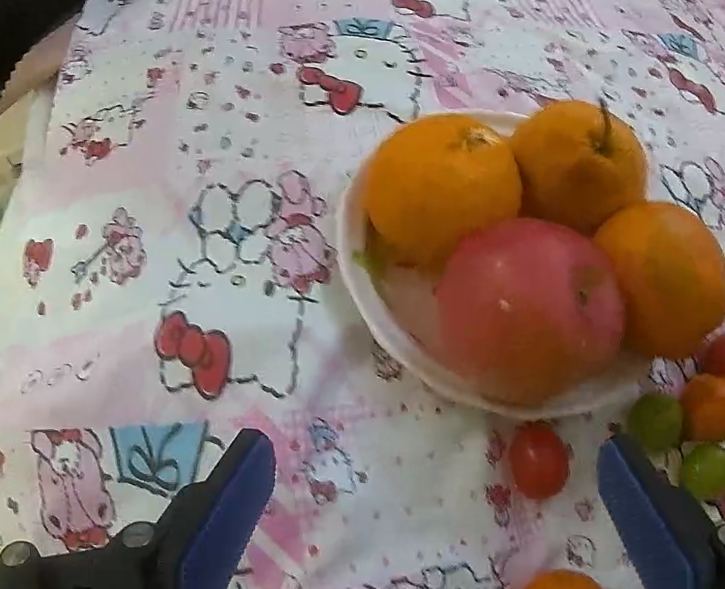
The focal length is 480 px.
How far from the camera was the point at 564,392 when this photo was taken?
0.600 feet

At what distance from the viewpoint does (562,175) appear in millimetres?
213

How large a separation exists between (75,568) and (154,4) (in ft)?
1.478

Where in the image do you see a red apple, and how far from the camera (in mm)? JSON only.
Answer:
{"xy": [527, 311], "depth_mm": 169}

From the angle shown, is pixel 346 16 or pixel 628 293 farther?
pixel 346 16

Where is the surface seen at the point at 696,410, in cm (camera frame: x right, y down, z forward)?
(17.8, 6.3, 20.6)

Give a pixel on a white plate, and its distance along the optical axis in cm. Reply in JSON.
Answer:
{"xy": [389, 325], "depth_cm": 22.6}

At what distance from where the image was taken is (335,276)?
25.2cm

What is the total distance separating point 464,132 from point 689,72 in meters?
0.330

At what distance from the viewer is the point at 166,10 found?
35.3 centimetres

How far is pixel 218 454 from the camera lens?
20.9 centimetres

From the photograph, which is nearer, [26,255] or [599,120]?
[599,120]

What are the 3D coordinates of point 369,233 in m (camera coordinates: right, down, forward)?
(0.004, -0.032, 0.254)

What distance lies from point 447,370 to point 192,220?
17.1 cm

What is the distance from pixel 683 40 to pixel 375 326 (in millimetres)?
479

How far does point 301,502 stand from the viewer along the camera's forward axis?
202 mm

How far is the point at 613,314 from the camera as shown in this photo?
0.177m

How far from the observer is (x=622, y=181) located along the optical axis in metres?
0.200

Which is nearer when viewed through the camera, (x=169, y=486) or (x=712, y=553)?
(x=712, y=553)

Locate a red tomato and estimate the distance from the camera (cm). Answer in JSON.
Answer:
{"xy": [538, 470], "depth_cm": 19.8}
